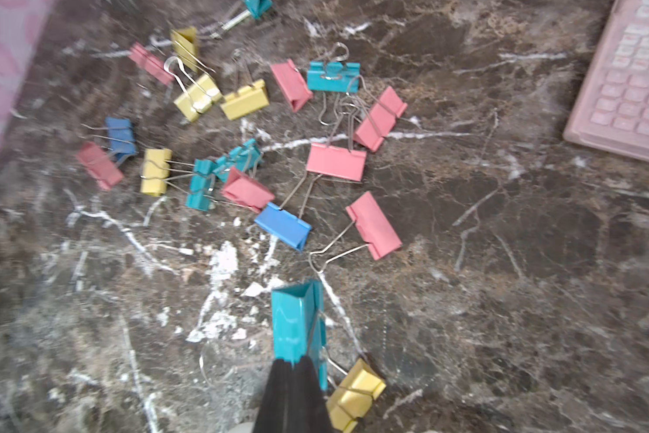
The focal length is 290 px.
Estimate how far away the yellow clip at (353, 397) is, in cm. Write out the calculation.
Real span ~ 3.0 cm
Opposite edges: (338, 385), (369, 409)
Apparent span = sqrt((369 - 338)**2 + (409 - 385)**2) = 39 px
Depth = focal length * real span / apparent span = 290 * 3.0 / 39 = 22.3 cm
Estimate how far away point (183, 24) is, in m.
0.401
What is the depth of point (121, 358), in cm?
32.7
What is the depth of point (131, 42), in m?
0.429
